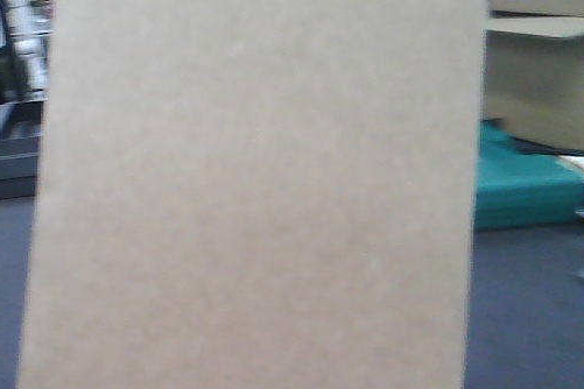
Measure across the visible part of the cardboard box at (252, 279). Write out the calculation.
Physical span ≈ 5.7 cm
Edge pixels: (30, 265), (466, 293)
Apparent span = √((466 − 30)² + (293 − 265)²) = 437 px
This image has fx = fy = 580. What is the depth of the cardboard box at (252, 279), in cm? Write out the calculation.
Depth = focal length × physical span ÷ apparent span = 580 × 5.7 ÷ 437 = 7.6 cm
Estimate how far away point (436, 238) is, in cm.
7.5
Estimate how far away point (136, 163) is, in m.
0.08
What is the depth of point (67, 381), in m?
0.08
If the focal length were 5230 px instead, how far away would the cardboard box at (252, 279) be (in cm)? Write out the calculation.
Depth = focal length × physical span ÷ apparent span = 5230 × 5.7 ÷ 437 = 68.2 cm
